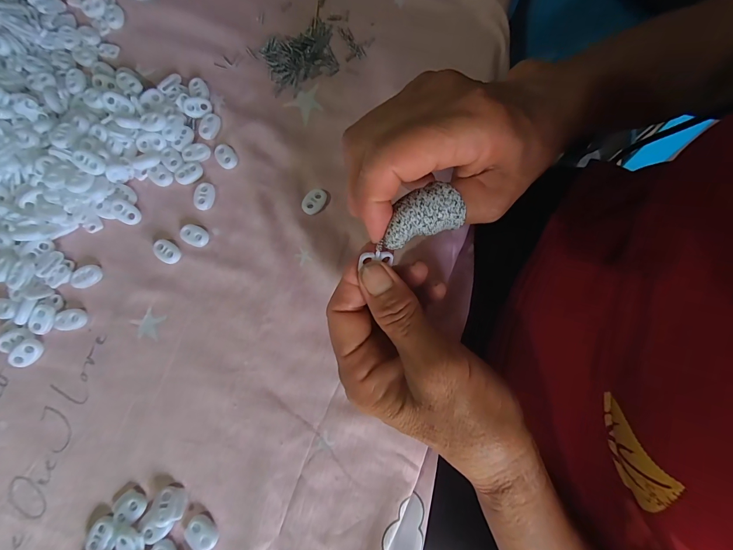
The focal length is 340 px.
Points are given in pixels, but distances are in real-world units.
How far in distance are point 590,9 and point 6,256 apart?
58.3cm

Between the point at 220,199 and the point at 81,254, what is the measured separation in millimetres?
115

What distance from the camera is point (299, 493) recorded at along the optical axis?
235mm

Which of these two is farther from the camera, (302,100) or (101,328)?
(302,100)

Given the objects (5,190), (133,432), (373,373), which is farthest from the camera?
(5,190)

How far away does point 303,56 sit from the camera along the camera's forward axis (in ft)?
0.983

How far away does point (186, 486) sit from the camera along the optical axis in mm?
236

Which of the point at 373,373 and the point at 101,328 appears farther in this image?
the point at 101,328

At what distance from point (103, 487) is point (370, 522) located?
18.5 centimetres

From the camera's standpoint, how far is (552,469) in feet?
0.699

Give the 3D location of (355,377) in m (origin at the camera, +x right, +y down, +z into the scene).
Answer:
(-0.005, 0.051, 0.170)

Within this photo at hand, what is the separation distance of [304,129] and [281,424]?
233 mm

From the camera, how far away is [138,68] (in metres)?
0.301

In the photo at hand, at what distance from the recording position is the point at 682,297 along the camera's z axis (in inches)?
6.45

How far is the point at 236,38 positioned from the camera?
0.305 metres

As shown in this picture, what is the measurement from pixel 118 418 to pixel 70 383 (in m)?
0.045

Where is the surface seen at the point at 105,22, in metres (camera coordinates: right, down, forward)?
(-0.234, -0.226, 0.307)

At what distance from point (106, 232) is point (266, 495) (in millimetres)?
234

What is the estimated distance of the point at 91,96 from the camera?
0.275 metres

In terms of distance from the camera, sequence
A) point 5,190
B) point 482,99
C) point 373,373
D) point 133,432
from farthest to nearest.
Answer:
point 5,190, point 133,432, point 373,373, point 482,99

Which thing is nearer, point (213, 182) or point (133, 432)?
point (133, 432)

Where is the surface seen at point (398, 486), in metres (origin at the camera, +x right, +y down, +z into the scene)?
(0.022, 0.145, 0.236)

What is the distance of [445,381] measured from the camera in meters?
0.151
